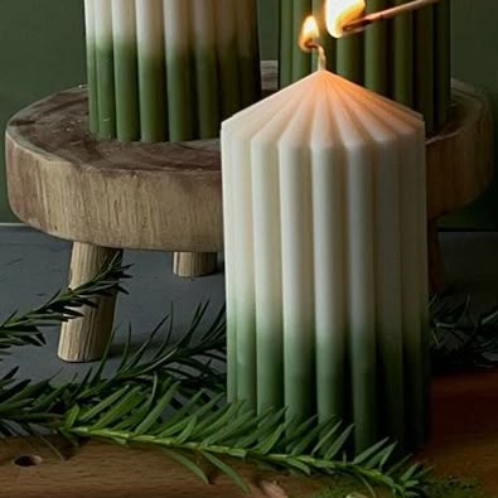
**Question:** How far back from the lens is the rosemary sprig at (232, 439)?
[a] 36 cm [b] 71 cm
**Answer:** [b]

